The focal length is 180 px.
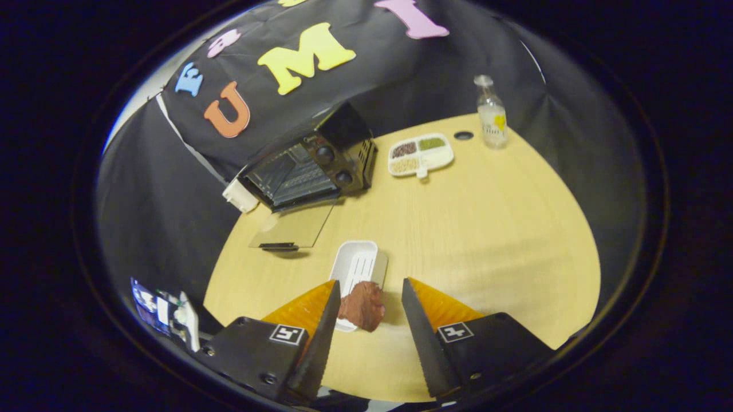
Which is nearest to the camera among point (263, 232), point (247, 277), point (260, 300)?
point (260, 300)

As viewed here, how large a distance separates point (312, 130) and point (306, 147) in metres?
0.042

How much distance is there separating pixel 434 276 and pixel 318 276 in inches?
8.39

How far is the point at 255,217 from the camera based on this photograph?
0.662m

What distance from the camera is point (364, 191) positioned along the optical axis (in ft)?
1.462

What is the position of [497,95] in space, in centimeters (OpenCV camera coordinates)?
(48.7, -50.4, 44.0)

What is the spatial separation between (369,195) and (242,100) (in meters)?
0.821

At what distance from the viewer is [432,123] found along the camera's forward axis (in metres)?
0.563

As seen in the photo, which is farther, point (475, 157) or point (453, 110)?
point (453, 110)

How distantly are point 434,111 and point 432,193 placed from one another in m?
0.465

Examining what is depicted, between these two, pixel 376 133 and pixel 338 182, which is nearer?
pixel 338 182

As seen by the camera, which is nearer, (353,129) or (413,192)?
(413,192)

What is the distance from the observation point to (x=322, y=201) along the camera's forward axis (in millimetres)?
451

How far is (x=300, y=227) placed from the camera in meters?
0.456

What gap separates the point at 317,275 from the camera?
321 millimetres

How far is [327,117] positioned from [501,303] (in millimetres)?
491

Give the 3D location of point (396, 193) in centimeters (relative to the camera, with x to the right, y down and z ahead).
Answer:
(5.3, -3.8, 39.2)

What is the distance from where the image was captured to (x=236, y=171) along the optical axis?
86.4 centimetres

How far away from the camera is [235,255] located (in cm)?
52.1

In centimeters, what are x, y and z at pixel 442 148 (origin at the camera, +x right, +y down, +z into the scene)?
(17.6, -17.2, 40.9)

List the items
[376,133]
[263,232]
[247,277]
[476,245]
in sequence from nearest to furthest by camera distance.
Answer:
1. [476,245]
2. [247,277]
3. [263,232]
4. [376,133]

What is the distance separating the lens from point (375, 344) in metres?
0.180

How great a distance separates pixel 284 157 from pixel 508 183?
69.3 centimetres
